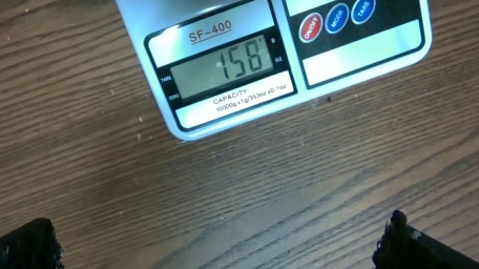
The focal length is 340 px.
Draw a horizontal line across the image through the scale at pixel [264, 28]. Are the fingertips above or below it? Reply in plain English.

The fingertips appear below the scale at pixel [264, 28] in the image.

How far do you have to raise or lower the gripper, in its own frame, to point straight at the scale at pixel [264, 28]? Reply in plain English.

The TCP, moving up or down in the gripper's own frame to center on the scale at pixel [264, 28], needs to go 3.6 centimetres up.

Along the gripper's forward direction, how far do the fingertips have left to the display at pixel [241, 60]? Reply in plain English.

Ignoring sideways offset, the display at pixel [241, 60] is ahead of the fingertips along the tool axis by 10.5 centimetres.

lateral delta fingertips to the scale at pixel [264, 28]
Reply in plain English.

Centering the tool tip on the scale at pixel [264, 28] calls for a sideways translation of 2.1 centimetres right.

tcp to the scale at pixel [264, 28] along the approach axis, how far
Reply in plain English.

The forward offset of the scale at pixel [264, 28] from the gripper's fingertips along the tool axis is 10.8 centimetres.

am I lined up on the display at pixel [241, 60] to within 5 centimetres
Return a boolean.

True

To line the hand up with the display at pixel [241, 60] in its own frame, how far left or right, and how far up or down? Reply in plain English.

The alignment correction needed for the display at pixel [241, 60] in the tool frame is 0.9 centimetres right and 2.0 centimetres up.

